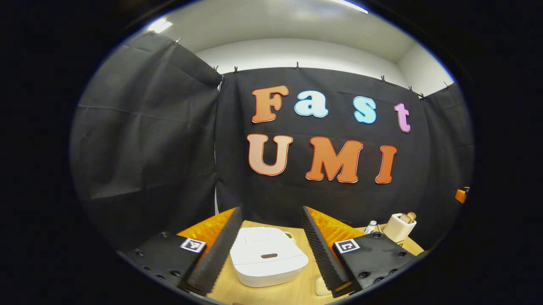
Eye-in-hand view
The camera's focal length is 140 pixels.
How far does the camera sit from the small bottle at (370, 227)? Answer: 455 mm
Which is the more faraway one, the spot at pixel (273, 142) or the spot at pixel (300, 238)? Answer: the spot at pixel (273, 142)
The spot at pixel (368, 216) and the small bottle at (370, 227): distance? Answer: 371 mm
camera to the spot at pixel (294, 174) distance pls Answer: 876 mm
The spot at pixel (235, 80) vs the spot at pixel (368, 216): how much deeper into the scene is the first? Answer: 270 mm
